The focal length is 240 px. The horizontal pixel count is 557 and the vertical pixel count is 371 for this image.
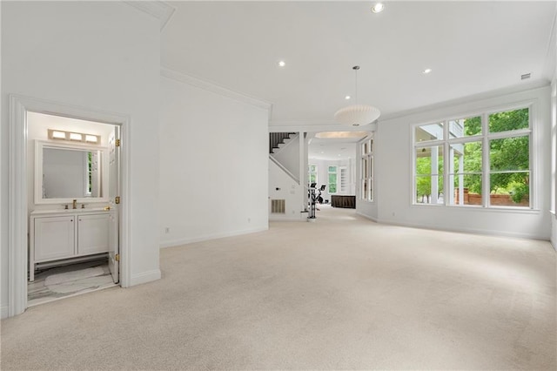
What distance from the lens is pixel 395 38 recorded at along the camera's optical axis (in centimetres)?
372

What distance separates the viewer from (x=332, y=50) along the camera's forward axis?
404 centimetres

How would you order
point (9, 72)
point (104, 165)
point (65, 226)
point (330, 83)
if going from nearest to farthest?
point (9, 72) < point (65, 226) < point (104, 165) < point (330, 83)

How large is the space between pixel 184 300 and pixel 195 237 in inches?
108

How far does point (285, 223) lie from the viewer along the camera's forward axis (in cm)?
823

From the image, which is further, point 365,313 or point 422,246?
point 422,246

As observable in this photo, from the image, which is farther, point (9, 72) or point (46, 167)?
point (46, 167)

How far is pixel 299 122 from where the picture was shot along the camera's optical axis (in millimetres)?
8703

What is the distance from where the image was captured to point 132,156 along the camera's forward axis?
2.92 metres

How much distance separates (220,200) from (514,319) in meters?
5.03

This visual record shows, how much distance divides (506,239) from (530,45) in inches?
161

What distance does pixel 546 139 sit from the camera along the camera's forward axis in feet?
17.3

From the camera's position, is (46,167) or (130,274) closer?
(130,274)

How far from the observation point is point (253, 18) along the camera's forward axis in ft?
10.8

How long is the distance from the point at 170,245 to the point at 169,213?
628mm

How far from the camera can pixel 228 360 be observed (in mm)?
1652

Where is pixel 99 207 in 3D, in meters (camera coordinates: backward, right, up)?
(-4.01, -3.01, -0.37)

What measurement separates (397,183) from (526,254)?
3.78 meters

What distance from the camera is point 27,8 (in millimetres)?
2291

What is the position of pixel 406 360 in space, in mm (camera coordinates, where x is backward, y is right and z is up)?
(-1648, 888, -1207)

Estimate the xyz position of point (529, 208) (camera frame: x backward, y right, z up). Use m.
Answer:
(-5.59, 5.88, -0.54)

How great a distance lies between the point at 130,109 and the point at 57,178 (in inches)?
81.4

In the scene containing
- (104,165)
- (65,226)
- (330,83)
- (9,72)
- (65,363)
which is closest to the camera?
(65,363)
